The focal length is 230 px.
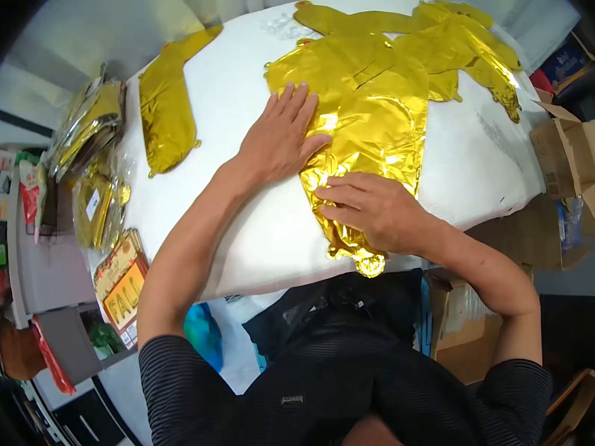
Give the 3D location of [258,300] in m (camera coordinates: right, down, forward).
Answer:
(-0.092, 0.179, 0.508)

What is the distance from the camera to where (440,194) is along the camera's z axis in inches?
11.68

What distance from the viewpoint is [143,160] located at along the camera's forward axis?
1.202 feet

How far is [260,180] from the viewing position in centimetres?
29.0

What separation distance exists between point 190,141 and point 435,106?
0.42 meters

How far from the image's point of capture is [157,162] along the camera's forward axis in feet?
1.18

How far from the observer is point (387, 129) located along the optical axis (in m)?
0.32

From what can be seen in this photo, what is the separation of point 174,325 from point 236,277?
0.396ft

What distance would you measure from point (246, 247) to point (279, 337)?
26.5 centimetres

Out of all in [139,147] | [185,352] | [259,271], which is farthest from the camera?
[139,147]

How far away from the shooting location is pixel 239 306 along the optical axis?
512 millimetres

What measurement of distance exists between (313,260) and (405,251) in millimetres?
127

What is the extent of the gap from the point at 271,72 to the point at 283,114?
0.348 ft

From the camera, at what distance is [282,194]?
0.33 m

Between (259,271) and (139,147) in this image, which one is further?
(139,147)

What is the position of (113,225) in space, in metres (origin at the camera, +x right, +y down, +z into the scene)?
(-0.370, -0.002, 0.351)

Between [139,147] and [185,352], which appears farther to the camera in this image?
[139,147]

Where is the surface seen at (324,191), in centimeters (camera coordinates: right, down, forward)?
(3.6, -4.2, 30.6)

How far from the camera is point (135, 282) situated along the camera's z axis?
13.36 inches

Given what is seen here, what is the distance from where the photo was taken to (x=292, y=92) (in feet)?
1.08

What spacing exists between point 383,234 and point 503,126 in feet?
1.24

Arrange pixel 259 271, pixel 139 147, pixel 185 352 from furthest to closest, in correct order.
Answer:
pixel 139 147 > pixel 259 271 > pixel 185 352
